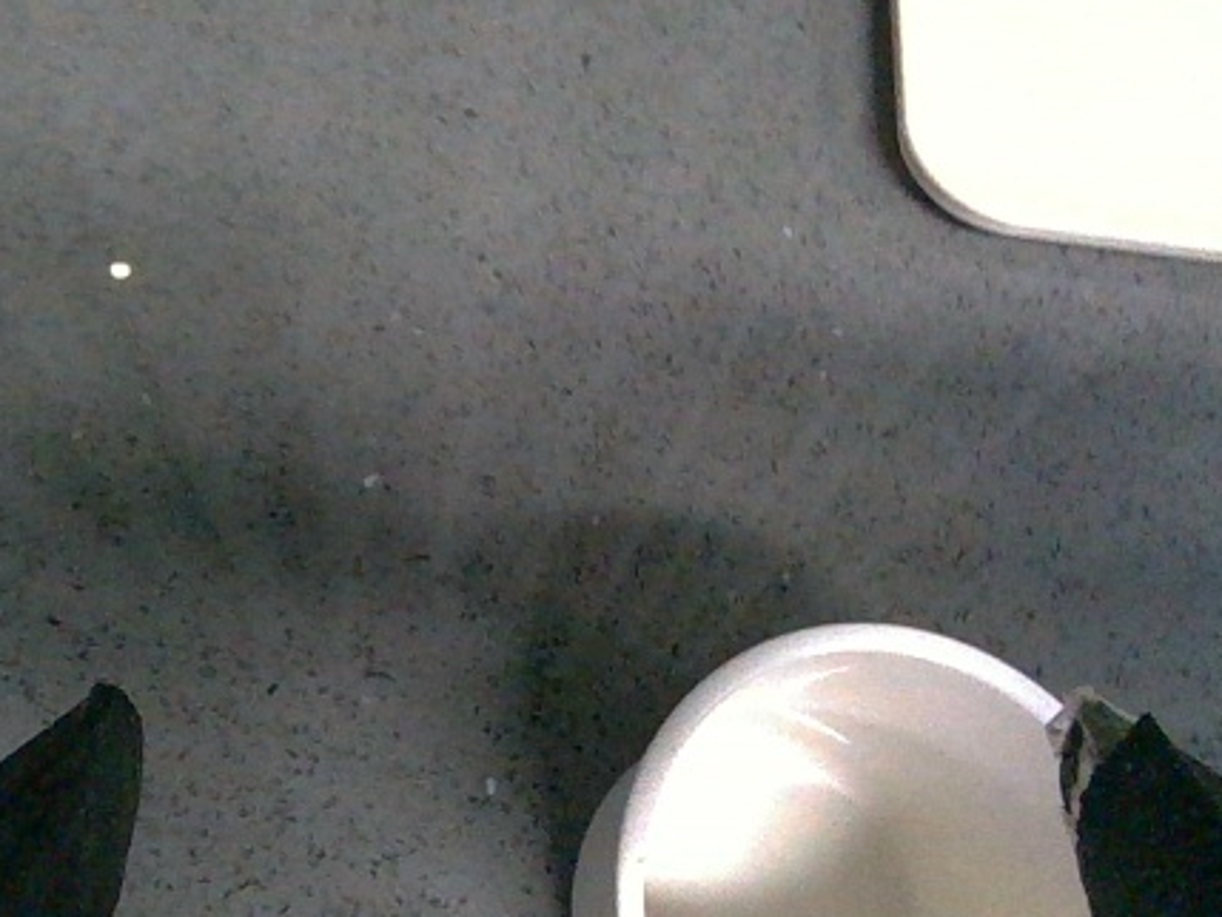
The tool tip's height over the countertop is 6 inches.
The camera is 10 inches above the countertop.
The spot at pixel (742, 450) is 0 inches above the countertop.
